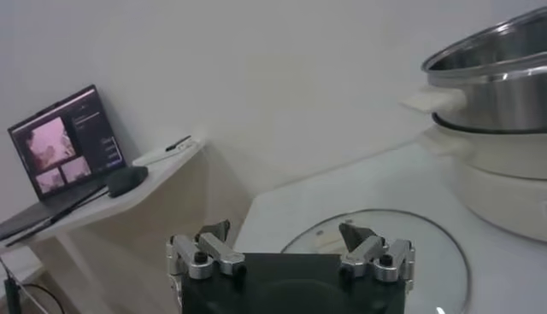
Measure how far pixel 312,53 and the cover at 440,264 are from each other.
50.7 centimeters
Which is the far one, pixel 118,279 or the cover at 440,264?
Pixel 118,279
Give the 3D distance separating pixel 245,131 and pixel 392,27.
42.8 centimeters
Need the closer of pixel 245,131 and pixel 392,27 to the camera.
Pixel 392,27
